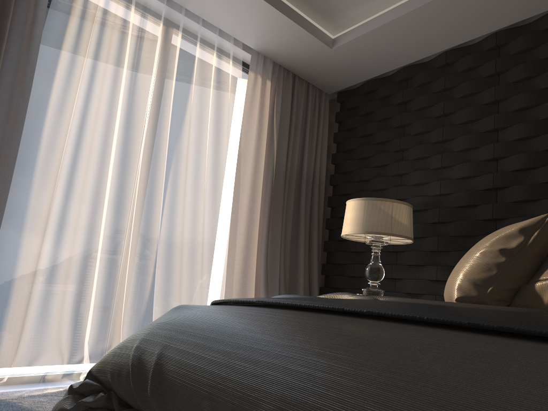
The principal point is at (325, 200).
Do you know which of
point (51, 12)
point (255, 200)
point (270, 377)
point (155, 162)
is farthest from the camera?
point (255, 200)

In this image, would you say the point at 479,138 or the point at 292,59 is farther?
the point at 292,59

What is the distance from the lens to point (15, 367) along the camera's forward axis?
2451mm

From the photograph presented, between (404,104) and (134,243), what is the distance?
7.44ft

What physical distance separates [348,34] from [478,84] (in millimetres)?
1026

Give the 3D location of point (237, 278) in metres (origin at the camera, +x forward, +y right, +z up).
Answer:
(3.52, -0.66, -0.58)

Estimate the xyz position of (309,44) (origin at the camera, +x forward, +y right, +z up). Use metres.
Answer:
(3.61, -0.12, 1.20)

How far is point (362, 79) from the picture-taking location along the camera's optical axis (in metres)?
4.11

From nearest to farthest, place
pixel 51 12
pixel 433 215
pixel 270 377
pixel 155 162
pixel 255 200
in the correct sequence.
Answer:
pixel 270 377 → pixel 51 12 → pixel 155 162 → pixel 433 215 → pixel 255 200

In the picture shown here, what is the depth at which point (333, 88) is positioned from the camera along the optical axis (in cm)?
435

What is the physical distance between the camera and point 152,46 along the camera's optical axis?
10.1 ft

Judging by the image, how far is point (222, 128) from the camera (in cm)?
350

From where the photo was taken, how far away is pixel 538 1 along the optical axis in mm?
2870

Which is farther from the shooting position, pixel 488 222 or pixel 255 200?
pixel 255 200

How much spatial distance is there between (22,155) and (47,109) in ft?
0.98

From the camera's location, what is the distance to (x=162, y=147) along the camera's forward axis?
10.1 ft

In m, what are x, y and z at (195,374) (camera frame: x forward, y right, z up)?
(1.02, -0.28, -0.38)

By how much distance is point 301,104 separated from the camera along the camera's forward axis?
418cm

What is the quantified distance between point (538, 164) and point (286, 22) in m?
1.95

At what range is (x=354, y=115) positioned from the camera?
4.21m

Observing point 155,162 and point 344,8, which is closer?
point 155,162

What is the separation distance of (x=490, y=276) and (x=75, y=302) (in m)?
2.24

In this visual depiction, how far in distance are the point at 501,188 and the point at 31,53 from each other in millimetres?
2821
